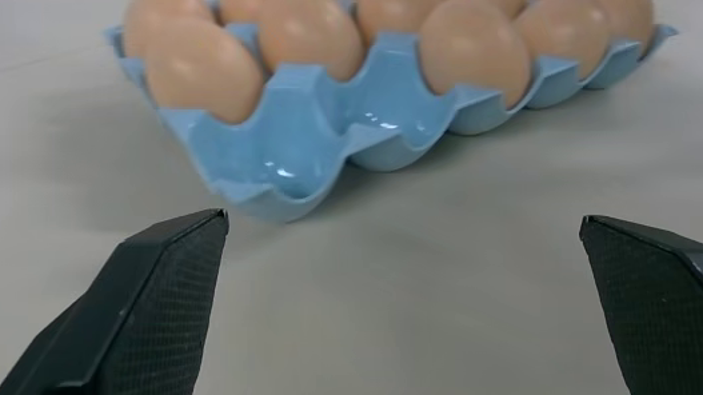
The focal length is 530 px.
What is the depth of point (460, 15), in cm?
20.2
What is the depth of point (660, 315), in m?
0.077
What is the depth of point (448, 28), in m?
0.202
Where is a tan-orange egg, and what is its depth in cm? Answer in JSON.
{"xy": [199, 67], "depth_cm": 18.7}
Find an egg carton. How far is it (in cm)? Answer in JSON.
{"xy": [276, 162], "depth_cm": 19.1}
